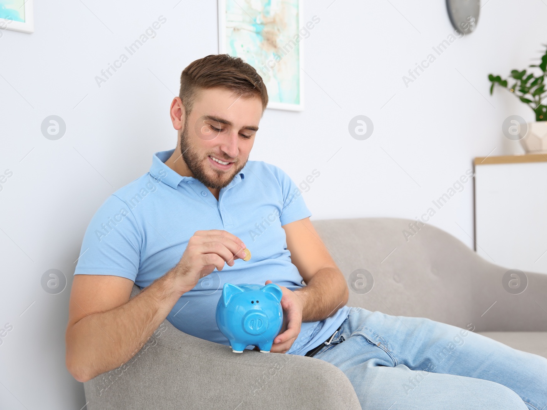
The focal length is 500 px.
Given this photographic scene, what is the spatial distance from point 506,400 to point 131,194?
90 centimetres

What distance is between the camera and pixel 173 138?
60.3 inches

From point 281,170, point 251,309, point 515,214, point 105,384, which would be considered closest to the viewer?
point 251,309

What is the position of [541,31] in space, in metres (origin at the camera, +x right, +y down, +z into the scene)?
(1.78, -1.15, 3.28)

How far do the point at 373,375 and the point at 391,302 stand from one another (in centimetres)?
75

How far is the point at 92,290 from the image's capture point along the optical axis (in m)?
1.01

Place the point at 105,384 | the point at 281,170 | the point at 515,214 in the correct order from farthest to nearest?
1. the point at 515,214
2. the point at 281,170
3. the point at 105,384

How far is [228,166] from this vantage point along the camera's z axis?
1.24 meters

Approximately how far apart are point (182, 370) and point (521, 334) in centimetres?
133

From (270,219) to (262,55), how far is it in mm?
675

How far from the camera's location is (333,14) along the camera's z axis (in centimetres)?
196

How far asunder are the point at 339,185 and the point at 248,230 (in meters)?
0.82

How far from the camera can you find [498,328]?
188 centimetres

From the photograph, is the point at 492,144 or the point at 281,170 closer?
the point at 281,170

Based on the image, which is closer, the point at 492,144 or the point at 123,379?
the point at 123,379

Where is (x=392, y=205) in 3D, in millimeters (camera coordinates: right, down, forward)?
(537, 3, 2231)

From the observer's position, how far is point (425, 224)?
2.03m

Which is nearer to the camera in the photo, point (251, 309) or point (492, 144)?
point (251, 309)

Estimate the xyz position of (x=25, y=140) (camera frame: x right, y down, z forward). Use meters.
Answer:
(-0.59, -0.15, 1.19)

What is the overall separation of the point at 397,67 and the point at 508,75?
3.42 feet

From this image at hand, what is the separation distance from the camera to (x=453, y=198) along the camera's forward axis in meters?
2.56

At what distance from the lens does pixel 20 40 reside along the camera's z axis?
46.4 inches

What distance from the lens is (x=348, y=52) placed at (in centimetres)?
203
